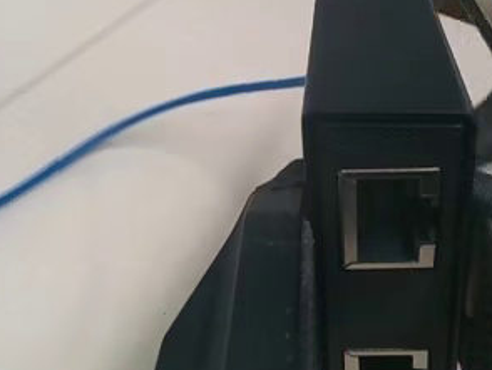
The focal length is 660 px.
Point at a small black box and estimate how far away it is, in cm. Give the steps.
Pixel: (387, 106)
Edge pixels: (312, 220), (466, 220)
Size in pixels = 466 - 312 = 154 px
Actual size: about 1.8 cm
Depth = focal length * actual size / size in pixels = 660 * 1.8 / 154 = 7.7 cm
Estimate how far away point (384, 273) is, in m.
0.082
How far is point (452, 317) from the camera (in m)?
0.083
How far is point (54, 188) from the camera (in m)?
0.320
